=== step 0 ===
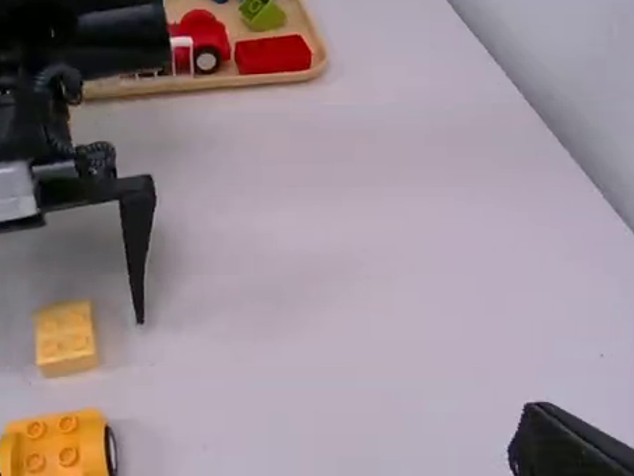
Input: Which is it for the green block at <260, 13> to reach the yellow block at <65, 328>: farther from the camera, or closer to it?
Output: closer
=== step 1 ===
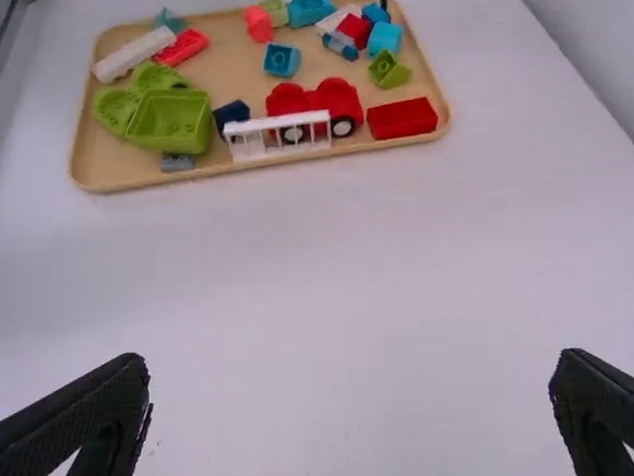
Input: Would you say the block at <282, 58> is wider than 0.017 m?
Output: yes
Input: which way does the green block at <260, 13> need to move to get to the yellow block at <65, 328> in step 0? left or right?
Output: left
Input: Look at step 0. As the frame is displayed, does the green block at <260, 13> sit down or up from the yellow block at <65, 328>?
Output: up
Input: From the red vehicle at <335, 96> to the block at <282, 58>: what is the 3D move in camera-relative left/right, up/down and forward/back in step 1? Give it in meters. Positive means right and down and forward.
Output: -0.062, -0.058, +0.051
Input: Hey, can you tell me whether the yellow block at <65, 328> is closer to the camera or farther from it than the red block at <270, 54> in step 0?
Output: closer
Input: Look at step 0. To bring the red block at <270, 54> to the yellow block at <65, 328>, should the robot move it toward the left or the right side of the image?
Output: left
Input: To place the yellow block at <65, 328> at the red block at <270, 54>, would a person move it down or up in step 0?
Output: up
